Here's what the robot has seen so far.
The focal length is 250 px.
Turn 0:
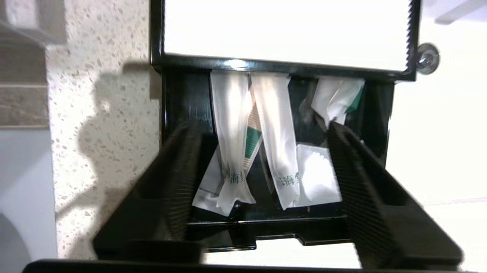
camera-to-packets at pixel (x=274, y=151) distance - 22.4 cm.
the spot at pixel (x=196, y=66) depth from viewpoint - 17.5 cm.
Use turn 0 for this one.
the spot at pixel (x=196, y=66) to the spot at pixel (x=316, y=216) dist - 19.8 cm.
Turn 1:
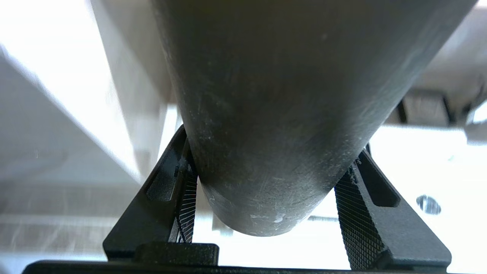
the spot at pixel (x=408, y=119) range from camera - 47.0 cm.
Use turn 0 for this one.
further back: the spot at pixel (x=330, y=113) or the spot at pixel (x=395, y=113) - The spot at pixel (x=395, y=113).
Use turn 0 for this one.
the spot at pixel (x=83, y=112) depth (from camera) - 22.4 cm.
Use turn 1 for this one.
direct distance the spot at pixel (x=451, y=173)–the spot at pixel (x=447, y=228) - 11.4 cm.
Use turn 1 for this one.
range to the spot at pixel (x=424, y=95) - 50.2 cm.
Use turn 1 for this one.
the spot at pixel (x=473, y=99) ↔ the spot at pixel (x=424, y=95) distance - 9.2 cm.
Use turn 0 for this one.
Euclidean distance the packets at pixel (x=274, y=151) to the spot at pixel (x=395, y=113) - 16.9 cm.
